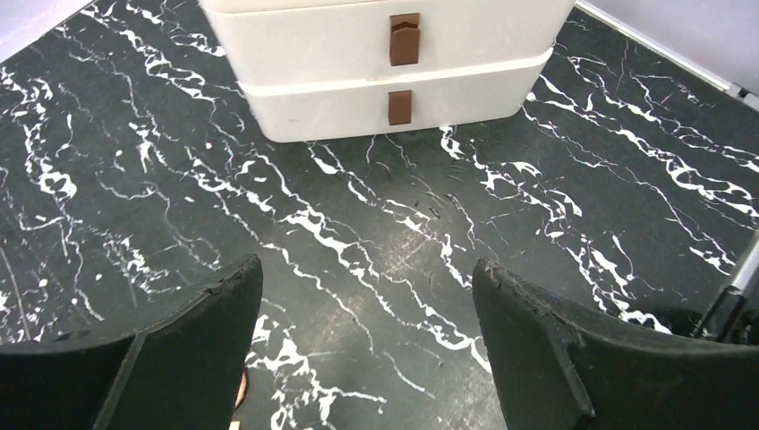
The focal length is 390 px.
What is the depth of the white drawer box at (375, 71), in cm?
32.3
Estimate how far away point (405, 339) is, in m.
0.32
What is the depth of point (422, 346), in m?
0.32
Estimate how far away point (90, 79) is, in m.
0.42
